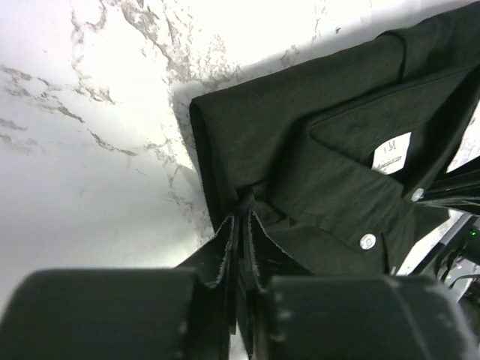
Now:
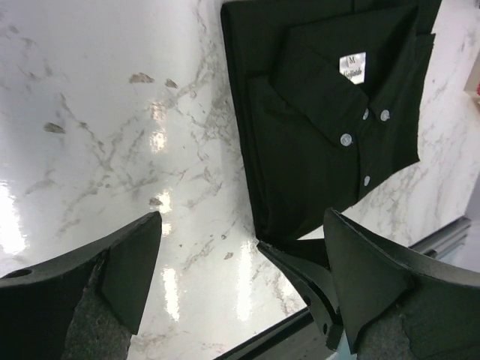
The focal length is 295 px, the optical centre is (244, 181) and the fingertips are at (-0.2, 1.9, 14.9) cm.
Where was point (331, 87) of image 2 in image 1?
[358, 189]
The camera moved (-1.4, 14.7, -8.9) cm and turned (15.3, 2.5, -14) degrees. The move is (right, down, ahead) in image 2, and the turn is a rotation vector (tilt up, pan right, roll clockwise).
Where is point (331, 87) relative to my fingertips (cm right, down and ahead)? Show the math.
In image 1: (358, 189)
Lens distortion: small
Without the rotation = (358, 189) rotated by (-15.3, -2.5, 14) degrees = (334, 296)
Shift in y = 296 - 87 = 209 px
Pixels from centre = 296 - 181 = 115 px
Depth = (focal length × move down - pixels from centre × move ahead) / shift = (295 × 14.7 - 115 × (-8.9)) / 209 = (4336.5 - (-1023.5)) / 209 = 5360 / 209 = 25.6 cm
Right of the camera ≈ 7.7 cm
Down from the camera ≈ -8.2 cm
Offset = (right, down, depth) - fingertips = (7.7, -8.2, 25.6) - (-0.2, 1.9, 14.9) = (7.9, -10.1, 10.7) cm
Would closing now pinch that exact spot? no
